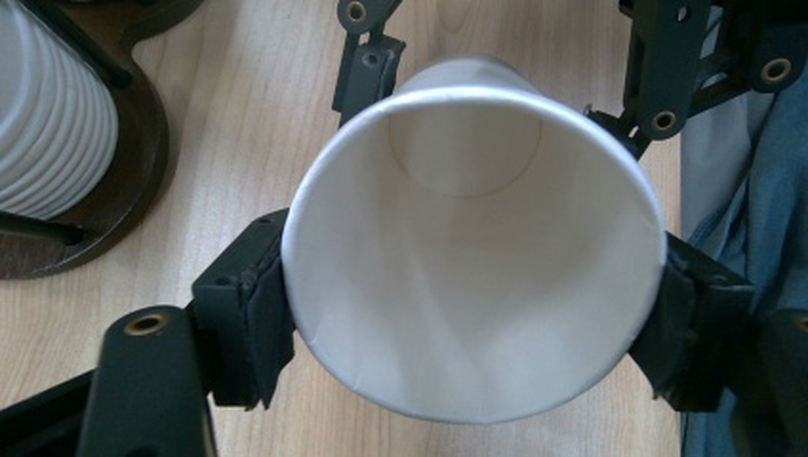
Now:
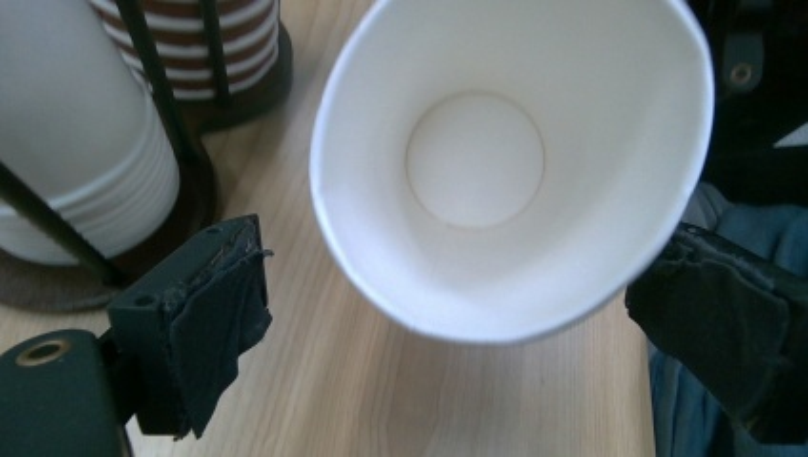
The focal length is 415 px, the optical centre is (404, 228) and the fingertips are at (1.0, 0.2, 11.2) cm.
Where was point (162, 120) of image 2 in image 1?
[56, 40]
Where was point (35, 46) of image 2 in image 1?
out of view
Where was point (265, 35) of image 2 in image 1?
out of view
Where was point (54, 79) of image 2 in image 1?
out of view
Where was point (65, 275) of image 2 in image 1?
[21, 240]
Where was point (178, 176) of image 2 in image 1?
[111, 105]
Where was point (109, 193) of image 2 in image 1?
[13, 151]
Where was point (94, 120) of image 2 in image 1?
out of view
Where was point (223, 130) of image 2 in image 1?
[159, 34]
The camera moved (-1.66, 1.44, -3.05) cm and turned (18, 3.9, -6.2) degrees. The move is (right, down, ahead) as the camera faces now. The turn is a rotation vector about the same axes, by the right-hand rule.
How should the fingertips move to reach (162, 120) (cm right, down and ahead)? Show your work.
Same point in image 1: (56, 40)
Lens distortion: small
Corrected for the turn = (56, 40) rotated by (-18, -3.9, 6.2) degrees = (59, 140)
Shift in x = 59 − 162 = -103 px
Pixels from centre = 59 − 404 = -345 px
Depth = (focal length × move right − pixels from centre × move ahead) ÷ shift = (415 × (-1.66) − (-345) × (-3.05)) ÷ (-103) = (-688.9 − 1052.25) ÷ (-103) = -1741.15 ÷ (-103) = 16.9 cm
Right of the camera = (x − centre x) × depth ÷ focal length = (162 − 404) × 16.9 ÷ 415 = -9.9 cm
Down from the camera = (y − centre y) × depth ÷ focal length = (120 − 228) × 16.9 ÷ 415 = -4.4 cm
Offset = (right, down, depth) − fingertips = (-9.9, -4.4, 16.9) − (1.0, 0.2, 11.2) = (-10.9, -4.6, 5.7) cm
Between the fingers? no
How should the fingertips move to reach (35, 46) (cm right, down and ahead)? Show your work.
Same point in image 1: out of view, so can't triangulate
Estimated depth ≈ 10.5 cm
Right of the camera = (x − centre x) × depth ÷ focal length = (35 − 404) × 10.5 ÷ 415 = -9.3 cm
Down from the camera = (y − centre y) × depth ÷ focal length = (46 − 228) × 10.5 ÷ 415 = -4.6 cm
Offset = (right, down, depth) − fingertips = (-9.3, -4.6, 10.5) − (1.0, 0.2, 11.2) = (-10.3, -4.8, -0.7) cm
Between the fingers? no
